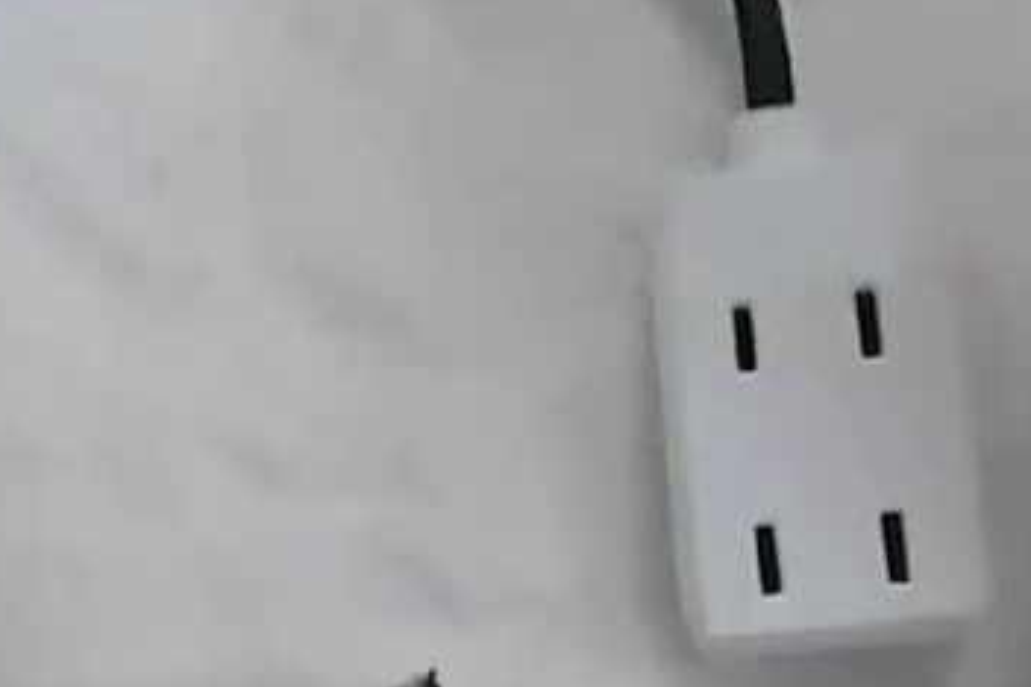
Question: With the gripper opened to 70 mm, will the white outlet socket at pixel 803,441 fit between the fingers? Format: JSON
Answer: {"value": true}

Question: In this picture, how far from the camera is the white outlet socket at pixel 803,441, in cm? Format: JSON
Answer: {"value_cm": 14.6}

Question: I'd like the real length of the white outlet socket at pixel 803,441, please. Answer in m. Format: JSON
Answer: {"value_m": 0.062}

